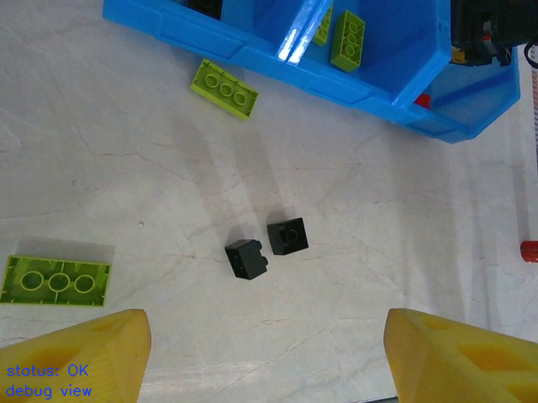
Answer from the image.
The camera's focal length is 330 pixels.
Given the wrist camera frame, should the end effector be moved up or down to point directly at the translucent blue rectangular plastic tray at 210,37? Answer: up
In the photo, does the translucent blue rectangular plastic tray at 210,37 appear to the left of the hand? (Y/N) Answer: Y
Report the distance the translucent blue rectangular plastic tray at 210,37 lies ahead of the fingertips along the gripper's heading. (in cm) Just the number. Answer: 24.4
